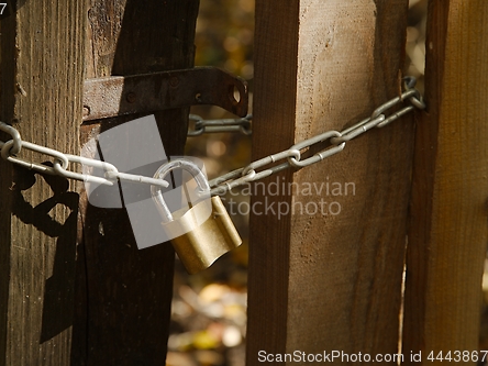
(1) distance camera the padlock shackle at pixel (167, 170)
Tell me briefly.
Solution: Maybe 635 mm.
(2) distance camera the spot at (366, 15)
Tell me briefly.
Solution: Maybe 657 mm.
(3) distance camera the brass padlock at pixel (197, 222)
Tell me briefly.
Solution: Maybe 645 mm.
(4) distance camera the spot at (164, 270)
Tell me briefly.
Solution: Maybe 715 mm.
